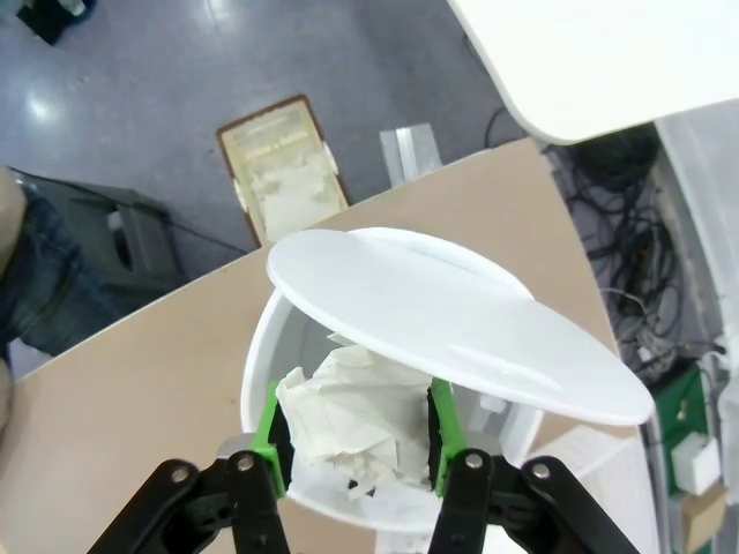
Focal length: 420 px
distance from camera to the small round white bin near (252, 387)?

In this image, the depth of the small round white bin near (252, 387) is roughly 172mm.

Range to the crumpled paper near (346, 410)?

The camera is separated from the crumpled paper near (346, 410) by 129mm.

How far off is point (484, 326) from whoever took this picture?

From the viewpoint of this photo, point (484, 326) is 107mm away.

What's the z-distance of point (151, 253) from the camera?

The depth of point (151, 253) is 958mm.

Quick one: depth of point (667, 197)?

From the lens, point (667, 197) is about 1237mm away.

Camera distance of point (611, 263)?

The camera sees point (611, 263) at a depth of 1224mm.

